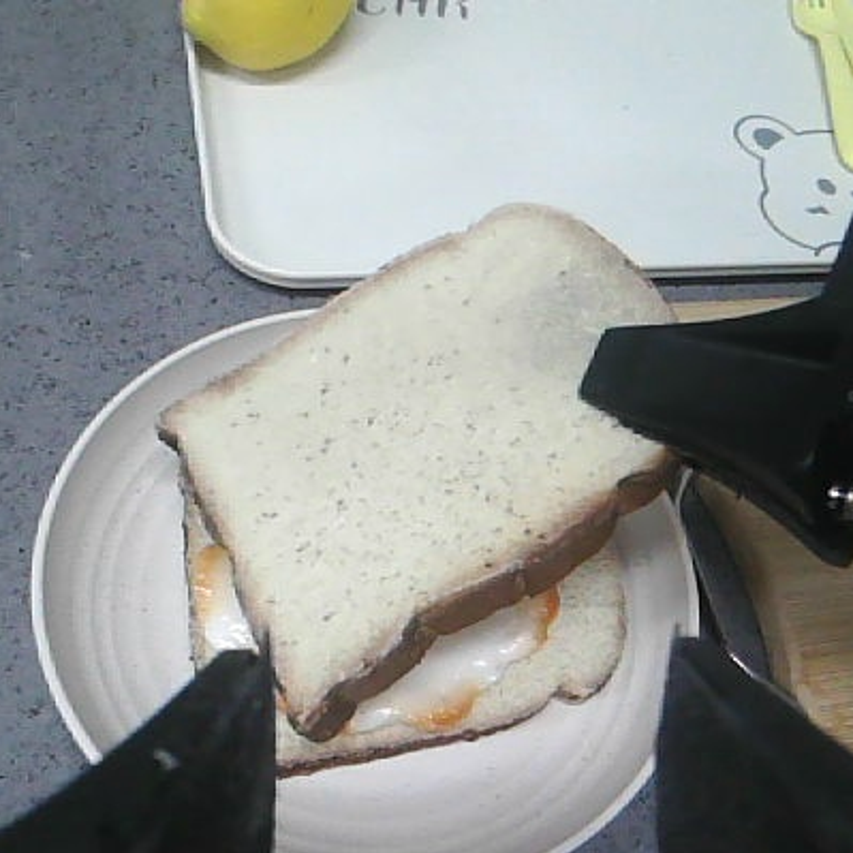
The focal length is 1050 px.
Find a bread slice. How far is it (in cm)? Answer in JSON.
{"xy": [407, 471], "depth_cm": 26.5}
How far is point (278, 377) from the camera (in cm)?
28.5
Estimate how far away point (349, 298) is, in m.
0.294
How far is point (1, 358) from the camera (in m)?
0.362
